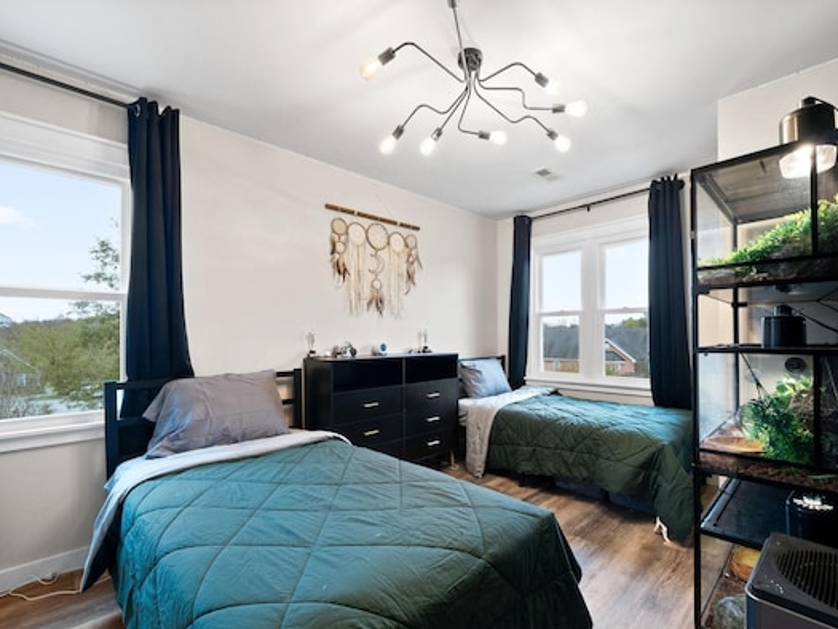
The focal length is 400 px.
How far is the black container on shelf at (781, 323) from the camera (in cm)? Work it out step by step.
Opposite edges: (761, 326), (806, 326)
Physical span ≈ 15.9 cm
Apparent span = 806 - 761 = 45 px
Distance = focal length × physical span / apparent span = 400 × 15.9 / 45 = 141.3 cm
